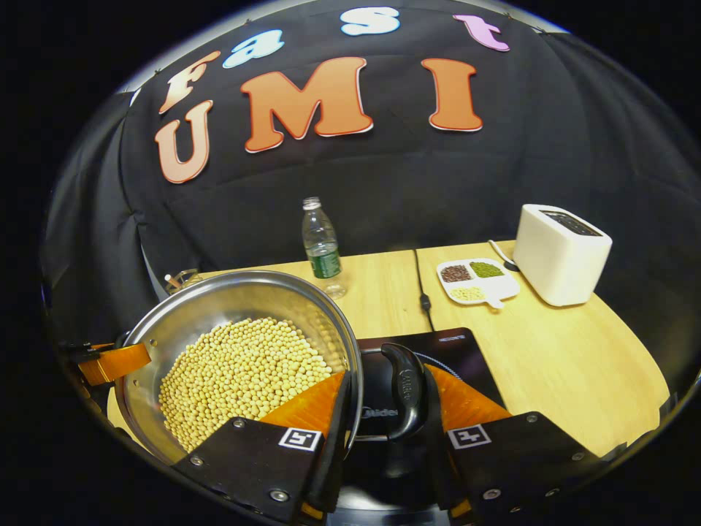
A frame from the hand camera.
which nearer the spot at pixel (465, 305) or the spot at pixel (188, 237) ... the spot at pixel (465, 305)
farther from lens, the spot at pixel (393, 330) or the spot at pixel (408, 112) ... the spot at pixel (408, 112)
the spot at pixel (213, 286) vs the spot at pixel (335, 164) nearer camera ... the spot at pixel (213, 286)
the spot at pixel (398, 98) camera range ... 46 centimeters
